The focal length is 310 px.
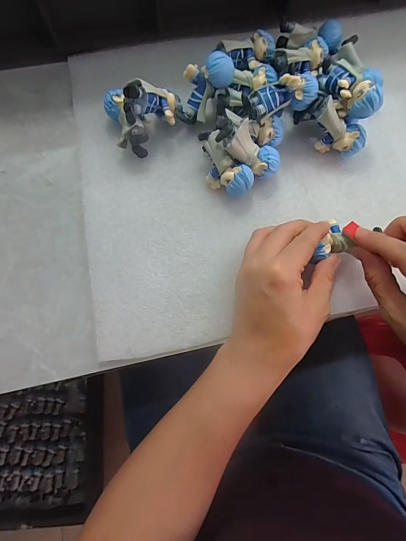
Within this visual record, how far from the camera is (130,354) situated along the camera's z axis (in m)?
0.241

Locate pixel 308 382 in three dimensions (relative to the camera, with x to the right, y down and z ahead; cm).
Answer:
(14.6, 15.5, 43.0)

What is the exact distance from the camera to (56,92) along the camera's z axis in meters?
0.314

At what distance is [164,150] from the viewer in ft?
0.977

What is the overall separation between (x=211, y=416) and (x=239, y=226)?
0.157 m

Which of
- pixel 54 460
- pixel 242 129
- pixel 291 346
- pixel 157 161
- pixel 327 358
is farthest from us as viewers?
pixel 54 460

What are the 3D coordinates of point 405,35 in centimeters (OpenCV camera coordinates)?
(22.1, -25.6, 33.7)

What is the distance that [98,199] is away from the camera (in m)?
0.276

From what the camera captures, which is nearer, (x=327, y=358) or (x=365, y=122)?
(x=365, y=122)

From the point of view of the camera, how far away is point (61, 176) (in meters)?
0.292

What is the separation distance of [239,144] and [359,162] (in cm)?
12.7

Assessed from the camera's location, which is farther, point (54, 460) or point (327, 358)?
point (54, 460)

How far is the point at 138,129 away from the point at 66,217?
102mm

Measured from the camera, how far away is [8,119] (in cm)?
31.1

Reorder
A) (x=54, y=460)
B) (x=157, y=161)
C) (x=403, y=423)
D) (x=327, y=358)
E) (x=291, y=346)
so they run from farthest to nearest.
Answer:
(x=54, y=460) → (x=403, y=423) → (x=327, y=358) → (x=157, y=161) → (x=291, y=346)

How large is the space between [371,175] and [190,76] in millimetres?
190

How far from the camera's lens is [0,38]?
0.305 metres

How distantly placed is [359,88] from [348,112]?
2.0cm

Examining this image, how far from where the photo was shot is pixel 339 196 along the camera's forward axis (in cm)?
28.8

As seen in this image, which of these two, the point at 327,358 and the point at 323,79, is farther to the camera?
the point at 327,358

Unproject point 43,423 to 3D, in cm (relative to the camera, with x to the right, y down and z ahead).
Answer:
(-44.9, 43.3, 87.3)

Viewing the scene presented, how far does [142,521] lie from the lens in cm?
20.9

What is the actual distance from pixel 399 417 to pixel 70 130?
823 mm
